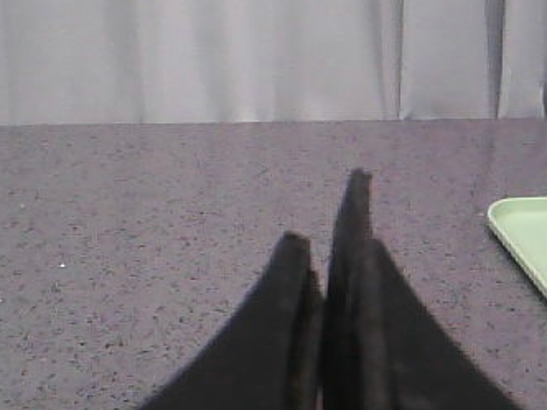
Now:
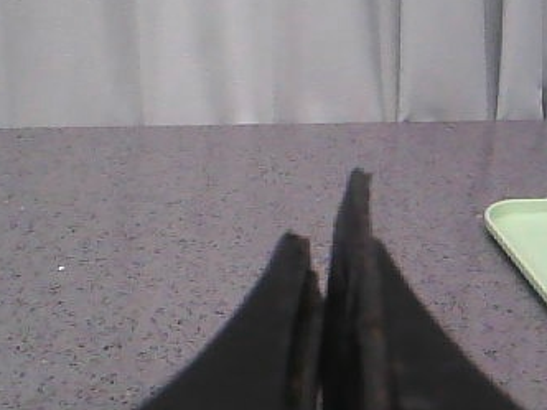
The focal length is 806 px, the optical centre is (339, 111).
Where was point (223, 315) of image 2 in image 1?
[224, 313]
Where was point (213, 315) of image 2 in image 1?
[214, 313]
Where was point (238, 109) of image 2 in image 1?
[239, 107]
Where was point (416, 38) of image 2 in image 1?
[417, 36]
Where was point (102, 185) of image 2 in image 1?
[104, 182]
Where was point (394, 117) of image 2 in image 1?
[395, 115]
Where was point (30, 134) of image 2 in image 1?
[31, 131]
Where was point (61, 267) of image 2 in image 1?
[63, 265]
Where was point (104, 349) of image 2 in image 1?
[105, 347]
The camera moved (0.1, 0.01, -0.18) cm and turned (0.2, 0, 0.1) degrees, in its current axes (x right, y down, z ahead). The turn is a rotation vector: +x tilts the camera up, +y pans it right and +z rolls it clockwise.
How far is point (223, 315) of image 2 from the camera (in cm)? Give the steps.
In image 1: (224, 313)
Lens distortion: small
Corrected for the turn = (224, 313) rotated by (-0.2, 0, -0.1) degrees = (224, 316)
Shift in x = 224 − 223 = 1 px, too small to triangulate
Estimated depth ≈ 48.6 cm
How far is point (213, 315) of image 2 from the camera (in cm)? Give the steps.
In image 1: (214, 313)
Lens distortion: small
Corrected for the turn = (214, 313) rotated by (-0.2, 0, -0.1) degrees = (214, 316)
Shift in x = 214 − 213 = 1 px, too small to triangulate
Estimated depth ≈ 48.6 cm
